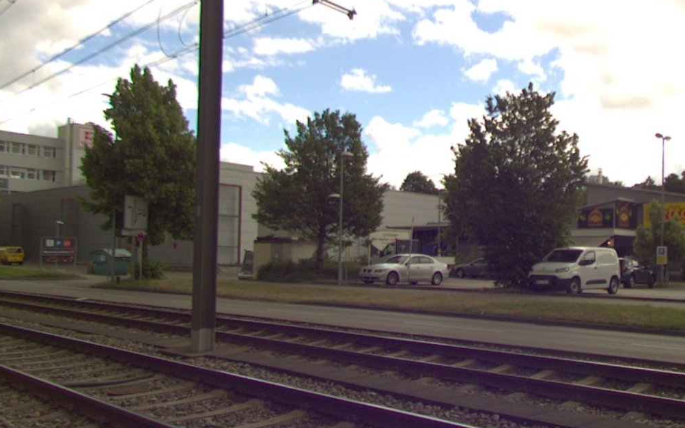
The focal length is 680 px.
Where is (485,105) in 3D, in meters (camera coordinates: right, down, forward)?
(5.94, -4.37, 27.70)

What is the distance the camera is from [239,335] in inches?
536

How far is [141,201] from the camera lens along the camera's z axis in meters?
39.6

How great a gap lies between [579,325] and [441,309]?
5134 millimetres

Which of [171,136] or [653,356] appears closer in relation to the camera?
[653,356]

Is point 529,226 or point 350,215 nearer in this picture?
point 529,226

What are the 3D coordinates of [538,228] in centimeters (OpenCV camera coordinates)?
(746, 50, 2514)

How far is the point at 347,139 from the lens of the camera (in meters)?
36.3

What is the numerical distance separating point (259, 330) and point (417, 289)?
15.6 metres

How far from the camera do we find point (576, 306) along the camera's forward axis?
1872cm

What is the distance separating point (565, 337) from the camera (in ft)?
44.7

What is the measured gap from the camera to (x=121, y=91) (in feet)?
136

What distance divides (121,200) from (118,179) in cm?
297

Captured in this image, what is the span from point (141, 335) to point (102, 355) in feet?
7.95

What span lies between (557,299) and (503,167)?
16.9 feet

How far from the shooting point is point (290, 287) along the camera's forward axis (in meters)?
33.2

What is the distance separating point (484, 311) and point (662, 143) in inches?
938

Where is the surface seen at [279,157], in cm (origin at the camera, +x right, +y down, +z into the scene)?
(-314, -286, 3668)

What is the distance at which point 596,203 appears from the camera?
52.7 meters

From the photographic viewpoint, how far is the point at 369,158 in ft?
123

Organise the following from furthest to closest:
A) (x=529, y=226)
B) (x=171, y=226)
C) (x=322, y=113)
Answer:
(x=171, y=226)
(x=322, y=113)
(x=529, y=226)

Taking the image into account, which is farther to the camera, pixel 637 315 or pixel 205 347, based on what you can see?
pixel 637 315

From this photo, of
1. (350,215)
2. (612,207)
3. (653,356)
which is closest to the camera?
(653,356)
